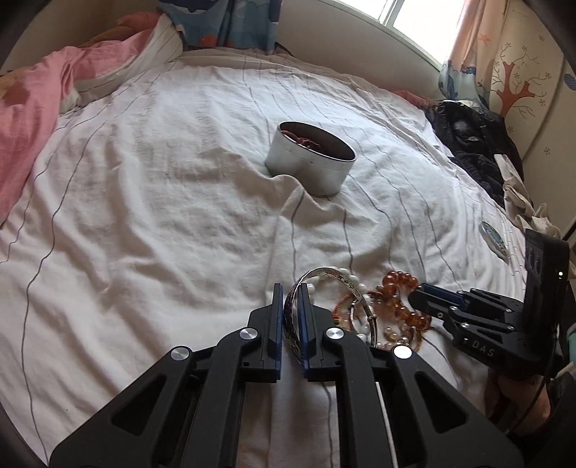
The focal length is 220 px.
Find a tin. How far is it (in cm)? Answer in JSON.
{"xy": [310, 164], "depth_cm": 21.0}
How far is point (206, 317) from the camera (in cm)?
11.2
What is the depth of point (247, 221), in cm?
16.7
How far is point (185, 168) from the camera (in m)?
0.179
